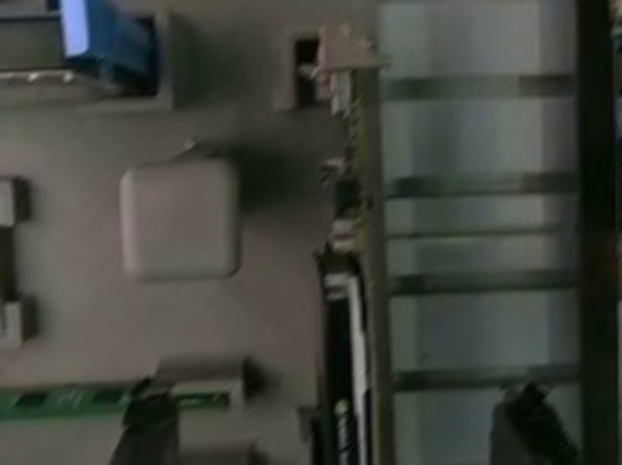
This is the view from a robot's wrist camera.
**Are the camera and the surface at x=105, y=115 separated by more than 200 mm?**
Yes

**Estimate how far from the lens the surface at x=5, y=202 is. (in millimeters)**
Approximately 357 mm

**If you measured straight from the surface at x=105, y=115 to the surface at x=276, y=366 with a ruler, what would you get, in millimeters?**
Approximately 122 mm

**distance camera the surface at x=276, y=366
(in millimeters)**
Approximately 384 mm

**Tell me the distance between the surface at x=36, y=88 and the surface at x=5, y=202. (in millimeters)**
Approximately 116 mm

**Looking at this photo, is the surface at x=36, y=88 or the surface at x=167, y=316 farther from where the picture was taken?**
The surface at x=167, y=316

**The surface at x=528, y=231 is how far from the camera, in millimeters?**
Approximately 386 mm

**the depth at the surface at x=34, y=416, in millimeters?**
Approximately 354 mm

